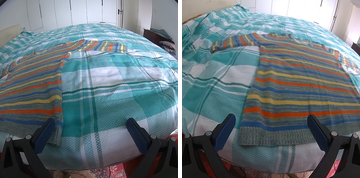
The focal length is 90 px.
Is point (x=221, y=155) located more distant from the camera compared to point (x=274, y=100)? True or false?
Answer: false
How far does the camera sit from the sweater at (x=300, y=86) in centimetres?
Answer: 19.4
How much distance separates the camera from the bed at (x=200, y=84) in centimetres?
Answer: 17.3
